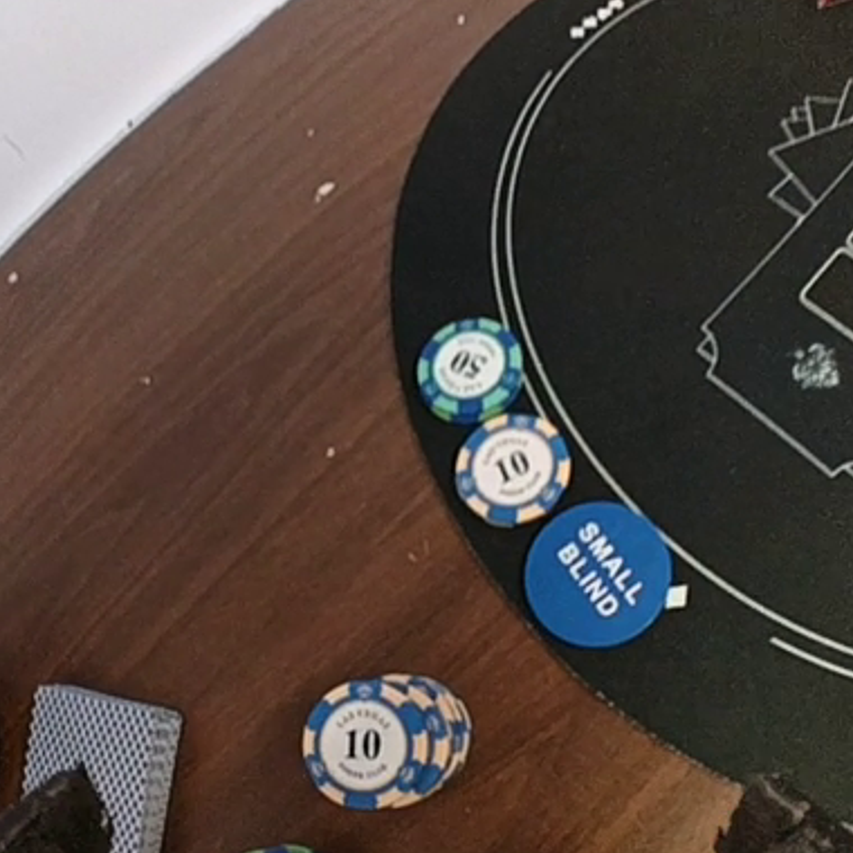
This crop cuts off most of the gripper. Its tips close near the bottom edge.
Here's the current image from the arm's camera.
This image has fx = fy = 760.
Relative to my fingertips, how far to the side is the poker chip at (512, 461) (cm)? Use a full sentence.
In the left-right direction, the poker chip at (512, 461) is displaced from the claw by 3 centimeters to the right.
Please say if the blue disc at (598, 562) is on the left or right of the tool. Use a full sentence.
The blue disc at (598, 562) is positioned to the gripper's right.
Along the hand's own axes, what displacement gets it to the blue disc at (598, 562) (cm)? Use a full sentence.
The hand-frame displacement from the fingertips to the blue disc at (598, 562) is 6 centimeters to the right, 5 centimeters down and 14 centimeters forward.
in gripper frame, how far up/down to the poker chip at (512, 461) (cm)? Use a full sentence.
In the tool frame, the vertical correction needed to align with the poker chip at (512, 461) is 3 centimeters down.
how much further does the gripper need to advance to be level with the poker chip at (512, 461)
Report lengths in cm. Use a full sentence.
Along the gripper's pointing direction, the poker chip at (512, 461) lies ahead of the fingertips by 17 centimeters.
